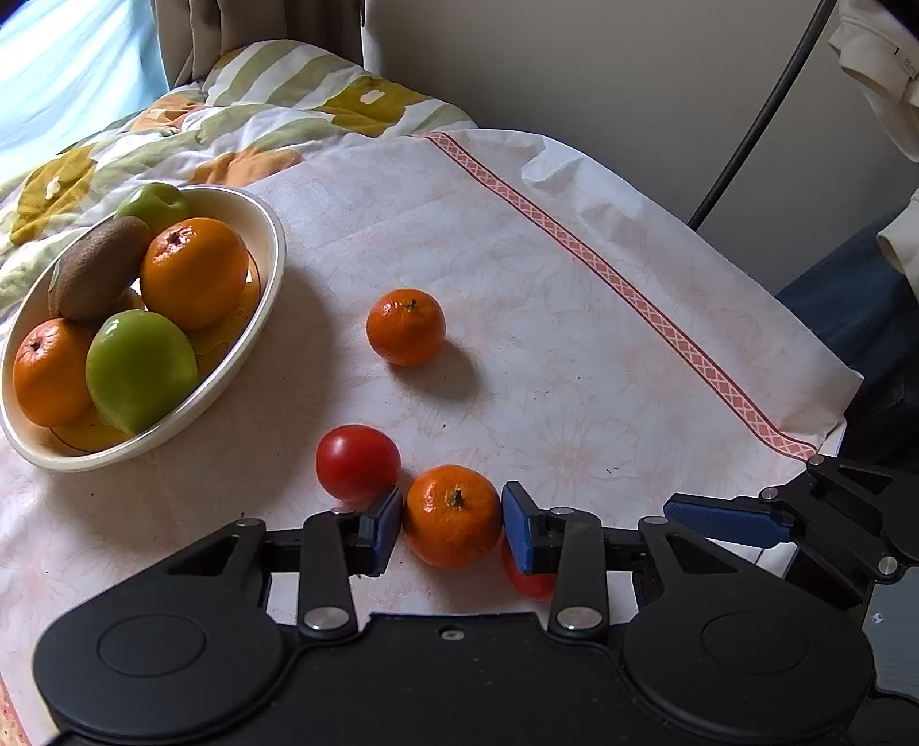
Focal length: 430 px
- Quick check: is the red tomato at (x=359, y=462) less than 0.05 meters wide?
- yes
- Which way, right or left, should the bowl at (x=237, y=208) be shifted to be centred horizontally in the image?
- right
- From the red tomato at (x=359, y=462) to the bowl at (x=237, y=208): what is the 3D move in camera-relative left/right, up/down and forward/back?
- left: 0.095 meters, up: 0.139 meters, forward: 0.061 meters
